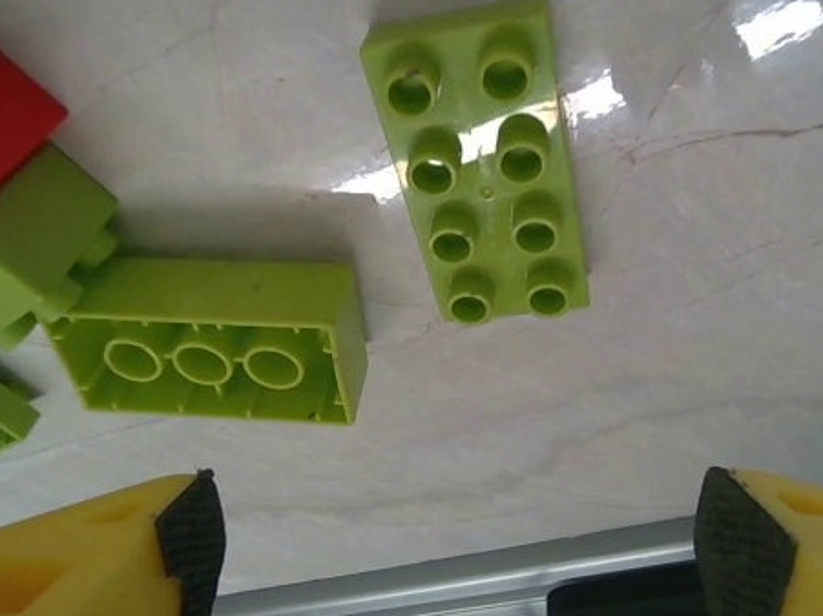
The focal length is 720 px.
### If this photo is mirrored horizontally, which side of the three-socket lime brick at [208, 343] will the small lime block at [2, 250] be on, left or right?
right

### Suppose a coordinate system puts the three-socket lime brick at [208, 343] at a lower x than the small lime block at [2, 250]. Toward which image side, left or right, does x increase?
left

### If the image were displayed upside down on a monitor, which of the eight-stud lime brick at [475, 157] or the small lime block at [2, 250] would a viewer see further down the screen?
the eight-stud lime brick

